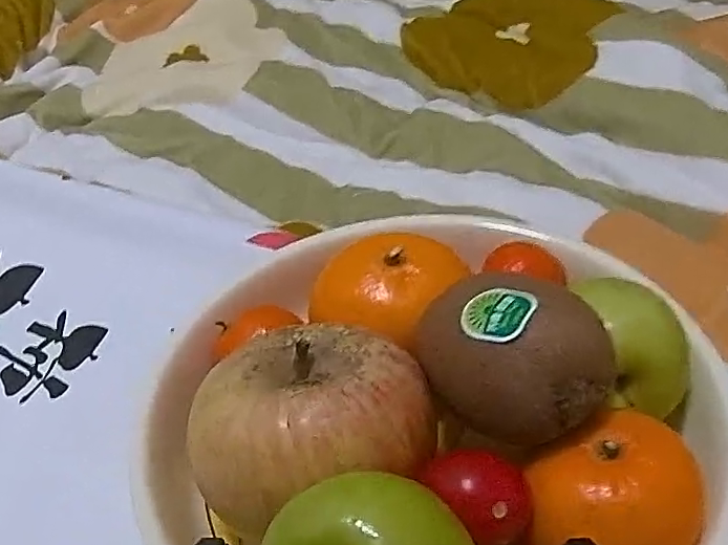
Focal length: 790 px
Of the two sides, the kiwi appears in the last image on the right.
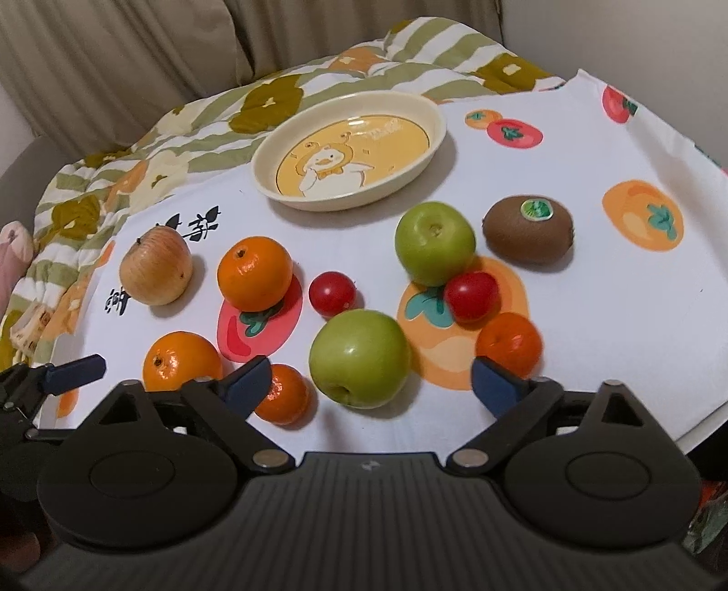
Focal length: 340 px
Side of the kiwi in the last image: right.
